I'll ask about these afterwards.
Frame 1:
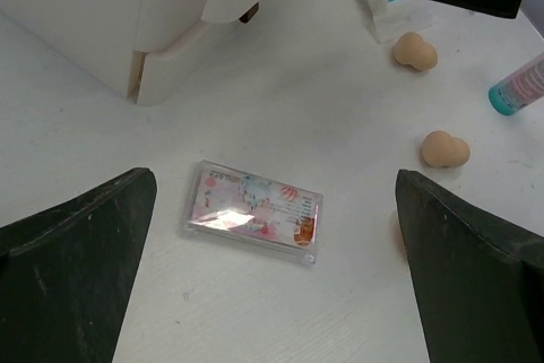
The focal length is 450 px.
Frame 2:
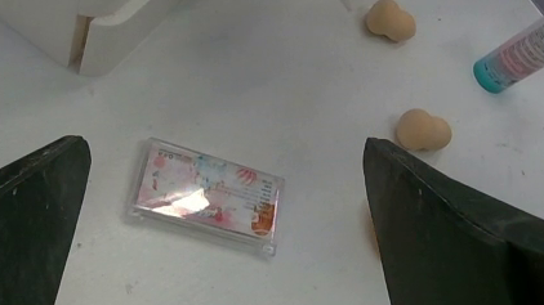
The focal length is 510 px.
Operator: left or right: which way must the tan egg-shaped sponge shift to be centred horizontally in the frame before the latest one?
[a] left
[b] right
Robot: [a]
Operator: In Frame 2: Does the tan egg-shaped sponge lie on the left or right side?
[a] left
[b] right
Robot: [b]
